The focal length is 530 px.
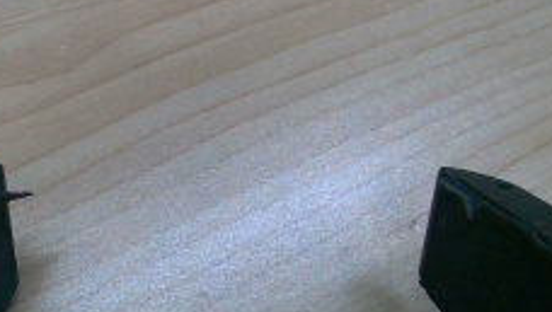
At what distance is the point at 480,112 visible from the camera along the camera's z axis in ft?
0.480

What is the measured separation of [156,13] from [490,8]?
9.7cm

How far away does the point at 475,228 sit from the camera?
0.086 metres

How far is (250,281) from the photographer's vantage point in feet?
0.355

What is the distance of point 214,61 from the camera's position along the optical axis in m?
0.137

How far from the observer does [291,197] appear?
0.121 metres

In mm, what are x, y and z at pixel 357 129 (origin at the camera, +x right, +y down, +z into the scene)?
(19, -6, 135)

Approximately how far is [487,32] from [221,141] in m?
0.086

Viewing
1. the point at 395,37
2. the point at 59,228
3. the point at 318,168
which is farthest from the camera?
the point at 395,37

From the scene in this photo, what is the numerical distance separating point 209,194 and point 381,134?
0.152 feet

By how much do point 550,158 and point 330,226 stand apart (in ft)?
0.203

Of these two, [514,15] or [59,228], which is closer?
[59,228]

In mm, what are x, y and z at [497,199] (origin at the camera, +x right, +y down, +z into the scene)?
(32, 7, 83)

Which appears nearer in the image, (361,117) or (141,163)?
(141,163)

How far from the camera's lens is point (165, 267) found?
10.6 cm

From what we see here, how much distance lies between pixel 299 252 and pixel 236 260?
0.014 m

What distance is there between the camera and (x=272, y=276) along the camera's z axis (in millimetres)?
110

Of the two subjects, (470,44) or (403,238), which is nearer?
(403,238)

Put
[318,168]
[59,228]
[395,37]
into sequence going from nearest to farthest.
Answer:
[59,228] < [318,168] < [395,37]

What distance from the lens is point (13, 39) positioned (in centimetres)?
12.7

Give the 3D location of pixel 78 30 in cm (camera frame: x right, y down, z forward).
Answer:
(-5.1, -3.3, 13.3)

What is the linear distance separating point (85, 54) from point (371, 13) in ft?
0.262

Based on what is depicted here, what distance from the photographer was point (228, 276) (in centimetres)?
10.8
